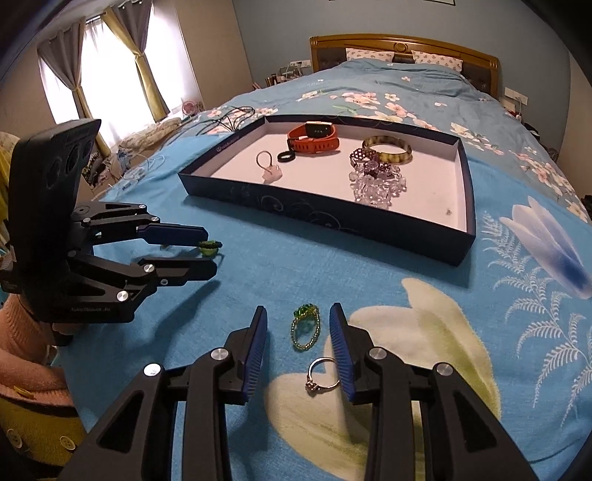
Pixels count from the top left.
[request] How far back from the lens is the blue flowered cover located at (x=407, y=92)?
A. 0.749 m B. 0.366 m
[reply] A.
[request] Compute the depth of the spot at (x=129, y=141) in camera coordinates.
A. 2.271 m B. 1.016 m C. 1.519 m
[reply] C.
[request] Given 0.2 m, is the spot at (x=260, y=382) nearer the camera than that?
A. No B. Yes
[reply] B.
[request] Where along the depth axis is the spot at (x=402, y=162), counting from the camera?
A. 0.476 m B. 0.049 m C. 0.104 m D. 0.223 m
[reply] D.
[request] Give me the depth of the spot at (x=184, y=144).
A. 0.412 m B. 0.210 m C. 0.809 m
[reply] A.
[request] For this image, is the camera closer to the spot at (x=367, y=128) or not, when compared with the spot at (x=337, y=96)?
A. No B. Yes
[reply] B.
